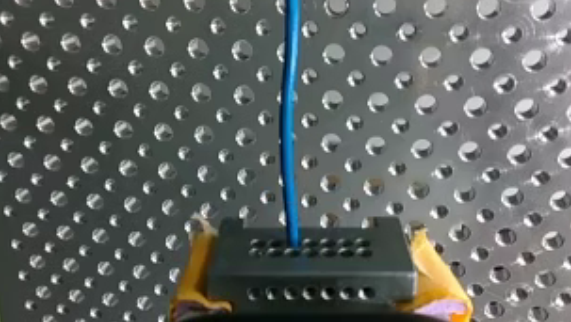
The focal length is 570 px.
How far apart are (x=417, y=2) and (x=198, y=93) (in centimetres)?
10.3

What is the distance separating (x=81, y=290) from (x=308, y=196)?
0.469 feet

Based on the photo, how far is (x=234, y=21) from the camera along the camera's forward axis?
0.243 metres

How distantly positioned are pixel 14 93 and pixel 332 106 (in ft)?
0.502

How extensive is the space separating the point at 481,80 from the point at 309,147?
3.09 inches

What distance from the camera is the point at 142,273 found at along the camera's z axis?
12.03 inches

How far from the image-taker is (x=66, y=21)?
25.8 centimetres

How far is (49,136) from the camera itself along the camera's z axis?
0.925ft

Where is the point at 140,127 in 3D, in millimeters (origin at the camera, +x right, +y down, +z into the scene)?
(-68, -16, 270)

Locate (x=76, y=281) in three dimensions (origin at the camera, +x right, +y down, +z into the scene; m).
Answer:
(-0.114, 0.066, 0.314)

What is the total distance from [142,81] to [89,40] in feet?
0.095

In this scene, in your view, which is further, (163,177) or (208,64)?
(163,177)

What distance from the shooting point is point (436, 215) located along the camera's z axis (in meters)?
0.260

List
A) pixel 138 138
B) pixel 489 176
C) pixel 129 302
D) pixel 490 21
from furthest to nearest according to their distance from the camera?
pixel 129 302
pixel 138 138
pixel 489 176
pixel 490 21

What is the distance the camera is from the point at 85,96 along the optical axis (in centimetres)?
27.0

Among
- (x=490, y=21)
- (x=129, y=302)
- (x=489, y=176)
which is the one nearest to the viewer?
(x=490, y=21)

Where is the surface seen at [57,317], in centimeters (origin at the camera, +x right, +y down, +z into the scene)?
(-13.0, 8.9, 32.7)

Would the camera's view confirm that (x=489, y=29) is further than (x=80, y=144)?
No

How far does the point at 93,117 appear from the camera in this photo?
273 mm

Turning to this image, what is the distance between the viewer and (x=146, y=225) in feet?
0.953

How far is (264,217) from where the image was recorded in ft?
0.901

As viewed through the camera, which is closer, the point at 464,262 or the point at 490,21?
the point at 490,21

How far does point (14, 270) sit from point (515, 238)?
0.264 meters
